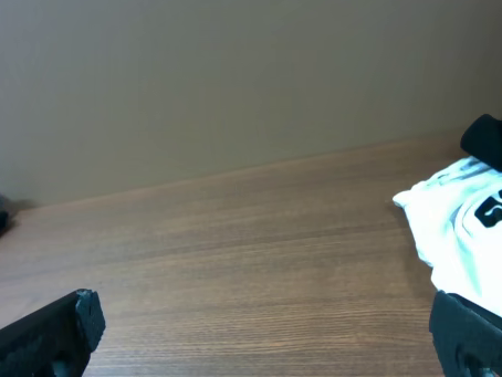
- is the white tee at x=489, y=250 left of the jaws
True or false?
- False
- Determine the axial distance between the fingertips and the white tee at x=489, y=250. Measure in centimetres.
- 18.9 centimetres
